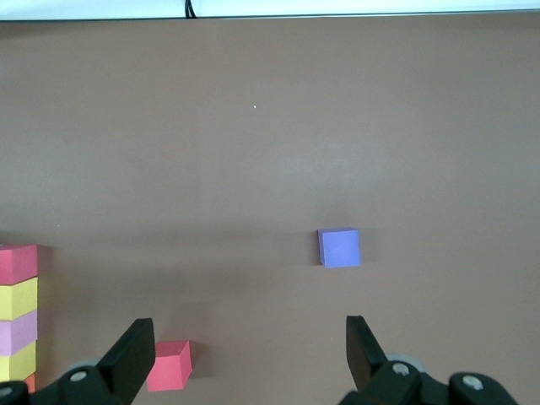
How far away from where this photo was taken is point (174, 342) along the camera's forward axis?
0.607 m

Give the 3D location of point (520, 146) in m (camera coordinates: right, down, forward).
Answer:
(0.456, -0.106, 0.594)

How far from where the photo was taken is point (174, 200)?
604 mm

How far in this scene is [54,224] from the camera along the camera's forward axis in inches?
23.93

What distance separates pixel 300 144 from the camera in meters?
0.599

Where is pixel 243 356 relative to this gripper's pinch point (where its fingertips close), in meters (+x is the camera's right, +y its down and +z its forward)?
(-0.043, 0.228, 0.448)

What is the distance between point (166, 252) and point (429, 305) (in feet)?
1.642

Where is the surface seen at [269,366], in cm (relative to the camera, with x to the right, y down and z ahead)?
(-0.5, 30.7, 61.2)

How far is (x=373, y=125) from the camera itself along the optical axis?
597mm

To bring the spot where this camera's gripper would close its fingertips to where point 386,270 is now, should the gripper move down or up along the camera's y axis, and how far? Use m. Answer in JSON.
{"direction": "down", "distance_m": 0.064}

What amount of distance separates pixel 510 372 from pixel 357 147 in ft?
1.672

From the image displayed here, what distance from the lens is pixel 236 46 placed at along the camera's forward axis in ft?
1.953

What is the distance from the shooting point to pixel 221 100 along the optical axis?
1.963ft

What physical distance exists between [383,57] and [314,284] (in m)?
0.436

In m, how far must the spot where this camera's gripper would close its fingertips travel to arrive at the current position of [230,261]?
0.450

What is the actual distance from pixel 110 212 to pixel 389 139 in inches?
20.97

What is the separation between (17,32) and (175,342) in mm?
645

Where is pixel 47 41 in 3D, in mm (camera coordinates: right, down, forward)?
(-416, -300, 599)

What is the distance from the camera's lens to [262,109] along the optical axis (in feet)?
1.962

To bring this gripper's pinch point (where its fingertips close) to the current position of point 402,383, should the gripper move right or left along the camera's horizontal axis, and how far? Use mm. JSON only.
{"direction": "right", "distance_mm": 50}

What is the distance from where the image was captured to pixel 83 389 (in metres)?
0.096

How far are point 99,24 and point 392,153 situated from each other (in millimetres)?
590
